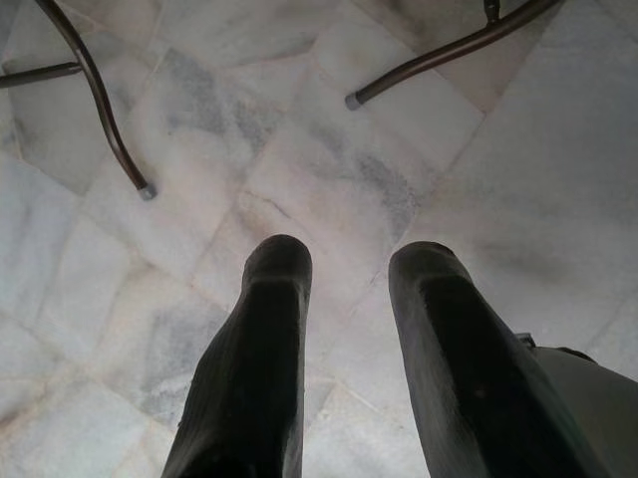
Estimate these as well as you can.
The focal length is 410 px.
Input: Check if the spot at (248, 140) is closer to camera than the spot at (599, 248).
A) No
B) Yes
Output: A)
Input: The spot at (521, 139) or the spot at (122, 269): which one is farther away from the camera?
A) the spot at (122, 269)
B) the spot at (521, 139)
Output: A)
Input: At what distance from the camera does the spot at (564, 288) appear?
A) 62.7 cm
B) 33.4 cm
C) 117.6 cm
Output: A)
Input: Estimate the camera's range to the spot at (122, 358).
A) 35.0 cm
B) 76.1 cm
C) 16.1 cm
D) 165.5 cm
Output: B)
